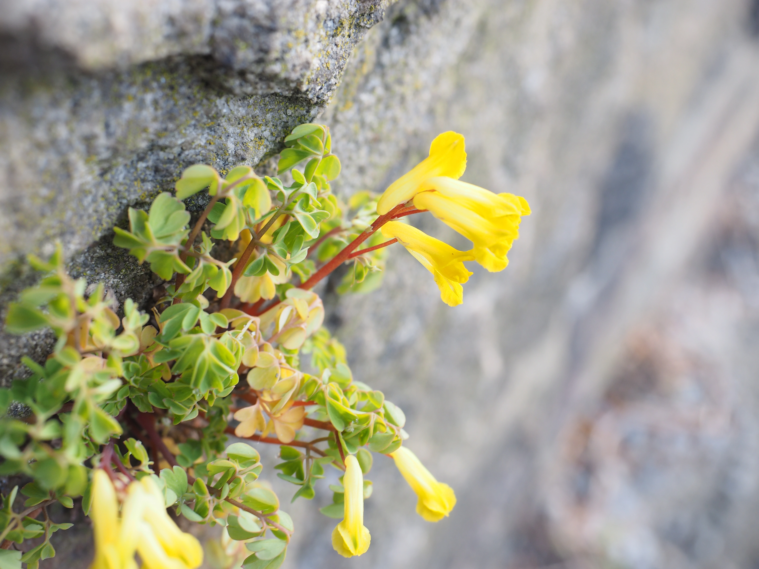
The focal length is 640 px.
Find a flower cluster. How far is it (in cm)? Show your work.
Position in the image: (456, 215)
Edge pixels: (423, 160), (491, 271)
Span in pixels = √((491 - 423)² + (271 - 160)²) = 130 px
True span ≈ 2.1 cm
Distance = focal length · true span / span in pixels = 640 · 2.1 / 130 = 10.3 cm
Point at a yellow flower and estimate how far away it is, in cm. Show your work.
Position in the image: (476, 216)
Edge pixels: (423, 183), (514, 239)
Span in pixels = √((514 - 423)² + (239 - 183)²) = 107 px
True span ≈ 1.7 cm
Distance = focal length · true span / span in pixels = 640 · 1.7 / 107 = 10.2 cm
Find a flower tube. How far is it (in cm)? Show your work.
Position in the image: (353, 513)
Edge pixels: (351, 556), (354, 456)
Span in pixels = √((354 - 351)² + (556 - 456)²) = 100 px
True span ≈ 1.7 cm
Distance = focal length · true span / span in pixels = 640 · 1.7 / 100 = 10.9 cm
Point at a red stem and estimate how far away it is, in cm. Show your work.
Position in the image: (350, 248)
Edge pixels: (298, 287), (402, 204)
Span in pixels = √((402 - 298)² + (287 - 204)²) = 133 px
True span ≈ 2.3 cm
Distance = focal length · true span / span in pixels = 640 · 2.3 / 133 = 11.1 cm
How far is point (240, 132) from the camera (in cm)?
10.8
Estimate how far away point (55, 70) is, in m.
0.081
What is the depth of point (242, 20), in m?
0.093
